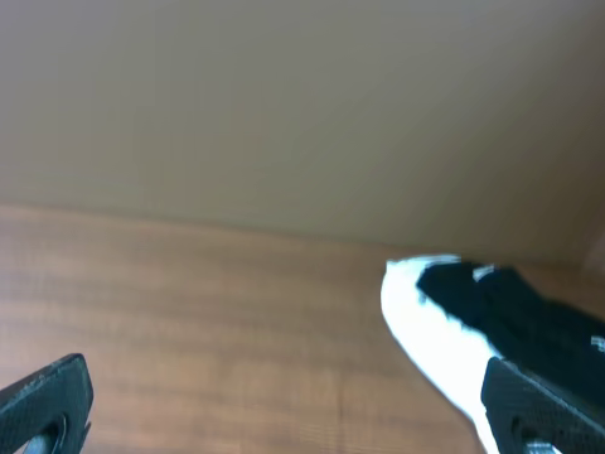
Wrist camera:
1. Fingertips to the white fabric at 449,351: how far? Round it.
roughly 36cm
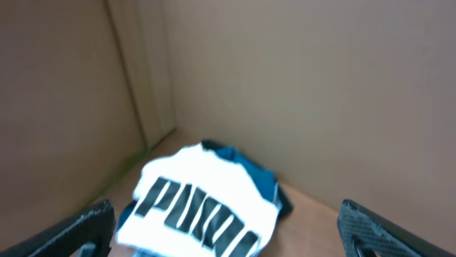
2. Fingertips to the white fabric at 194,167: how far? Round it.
roughly 38cm
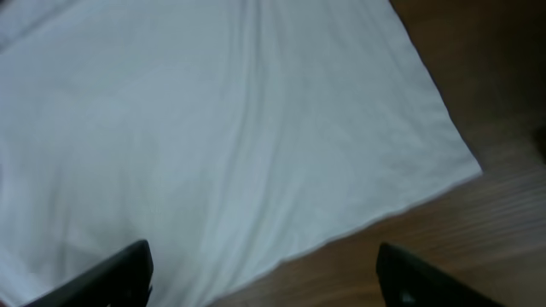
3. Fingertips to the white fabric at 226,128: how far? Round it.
roughly 25cm
